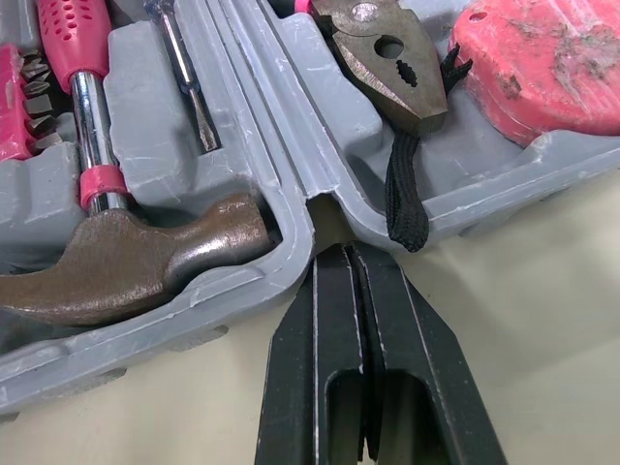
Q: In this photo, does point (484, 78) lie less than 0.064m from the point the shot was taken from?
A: no
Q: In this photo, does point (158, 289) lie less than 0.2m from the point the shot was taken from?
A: yes
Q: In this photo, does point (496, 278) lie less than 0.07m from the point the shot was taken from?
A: no
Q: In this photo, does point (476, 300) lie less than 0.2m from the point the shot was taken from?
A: yes
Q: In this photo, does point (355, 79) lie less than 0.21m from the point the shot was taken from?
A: yes
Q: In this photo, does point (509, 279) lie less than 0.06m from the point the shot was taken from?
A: no
